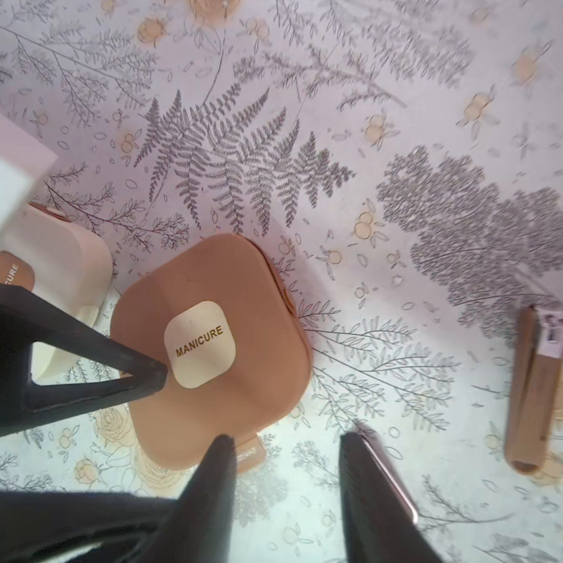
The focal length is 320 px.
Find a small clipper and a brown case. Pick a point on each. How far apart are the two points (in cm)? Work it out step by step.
Small clipper: pixel (542, 325), depth ~ 17.4 cm
Brown case: pixel (226, 272), depth ~ 19.2 cm
Gap in the image plane ~ 17.9 cm
Depth gap = 19.2 - 17.4 = 1.8 cm
Straight-line distance = sqrt(gap in the image plane**2 + depth gap**2) = sqrt(17.9**2 + 1.8**2) = 18.0 cm
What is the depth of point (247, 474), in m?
0.209
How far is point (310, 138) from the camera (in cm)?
21.7
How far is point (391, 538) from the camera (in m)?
0.060
